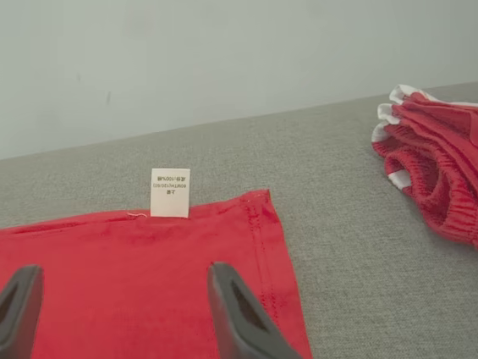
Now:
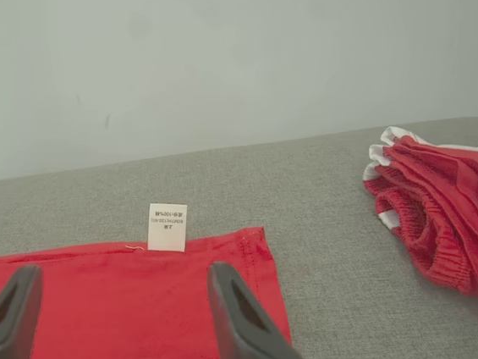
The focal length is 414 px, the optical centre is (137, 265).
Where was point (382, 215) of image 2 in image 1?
[392, 176]
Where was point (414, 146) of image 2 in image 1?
[424, 102]
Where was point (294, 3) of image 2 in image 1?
out of view
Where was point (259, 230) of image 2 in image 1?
[264, 193]
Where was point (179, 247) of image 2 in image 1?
[183, 213]
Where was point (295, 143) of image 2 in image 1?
[301, 111]
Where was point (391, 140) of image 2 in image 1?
[400, 99]
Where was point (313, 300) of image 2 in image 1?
[322, 260]
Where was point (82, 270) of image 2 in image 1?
[84, 239]
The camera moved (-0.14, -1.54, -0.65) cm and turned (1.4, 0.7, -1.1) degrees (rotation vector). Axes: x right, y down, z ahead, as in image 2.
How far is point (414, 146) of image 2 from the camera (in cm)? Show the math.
Same point in image 1: (424, 102)
Lens distortion: too large to triangulate
Estimated depth ~ 26.8 cm
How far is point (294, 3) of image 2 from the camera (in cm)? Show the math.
Same point in image 1: out of view, so can't triangulate
Estimated depth ~ 48.4 cm
